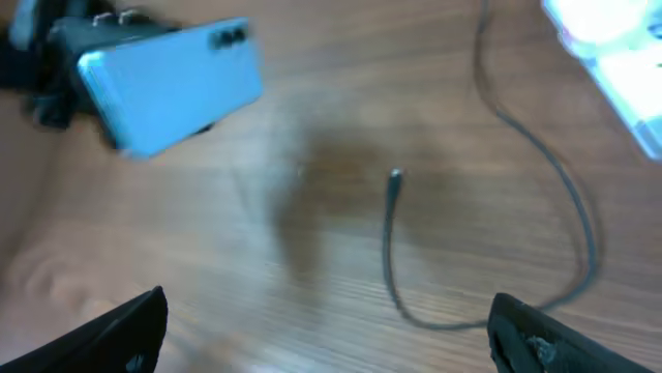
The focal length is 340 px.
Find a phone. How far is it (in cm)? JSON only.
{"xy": [169, 81], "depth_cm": 23.3}
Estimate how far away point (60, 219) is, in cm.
69.1
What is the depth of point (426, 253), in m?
0.345
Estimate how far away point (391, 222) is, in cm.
37.1
